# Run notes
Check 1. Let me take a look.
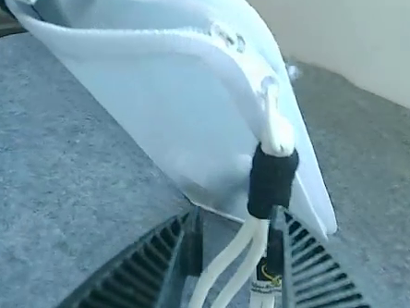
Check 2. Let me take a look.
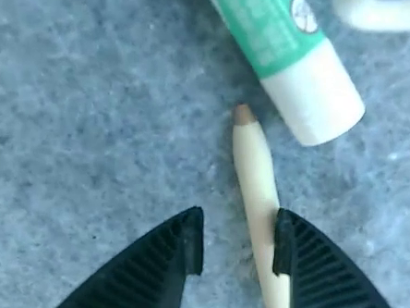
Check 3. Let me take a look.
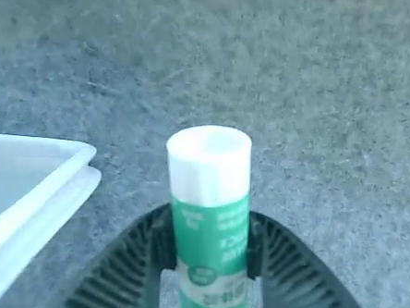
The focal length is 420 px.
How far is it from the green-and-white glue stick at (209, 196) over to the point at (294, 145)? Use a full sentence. As the crow flies, the green-and-white glue stick at (209, 196) to the point at (294, 145) is 6.4 inches.
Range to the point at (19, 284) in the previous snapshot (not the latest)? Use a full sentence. The camera sees the point at (19, 284) in the previous snapshot (not the latest) at a depth of 5.7 inches.
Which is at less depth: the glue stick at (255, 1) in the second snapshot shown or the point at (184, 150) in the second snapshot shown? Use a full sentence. From the camera's viewpoint, the closer of the glue stick at (255, 1) in the second snapshot shown and the point at (184, 150) in the second snapshot shown is the glue stick at (255, 1) in the second snapshot shown.
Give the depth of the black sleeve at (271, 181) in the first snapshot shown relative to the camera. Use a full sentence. The black sleeve at (271, 181) in the first snapshot shown lies at roughly 5.7 inches from the camera.
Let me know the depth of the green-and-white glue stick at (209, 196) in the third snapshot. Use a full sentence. Measured from the camera, the green-and-white glue stick at (209, 196) in the third snapshot is 4.3 inches away.
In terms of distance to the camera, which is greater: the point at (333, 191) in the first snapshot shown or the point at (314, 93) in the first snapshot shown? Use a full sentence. Between the point at (333, 191) in the first snapshot shown and the point at (314, 93) in the first snapshot shown, the more distant from the lens is the point at (314, 93) in the first snapshot shown.
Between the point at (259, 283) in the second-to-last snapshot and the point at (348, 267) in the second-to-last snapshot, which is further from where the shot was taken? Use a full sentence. As for the point at (348, 267) in the second-to-last snapshot and the point at (259, 283) in the second-to-last snapshot, the farther away is the point at (259, 283) in the second-to-last snapshot.
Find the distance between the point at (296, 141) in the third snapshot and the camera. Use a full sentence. The range from the camera to the point at (296, 141) in the third snapshot is 10.3 inches.
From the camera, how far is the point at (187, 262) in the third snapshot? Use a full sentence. Seen from the camera, the point at (187, 262) in the third snapshot lies at a depth of 4.7 inches.
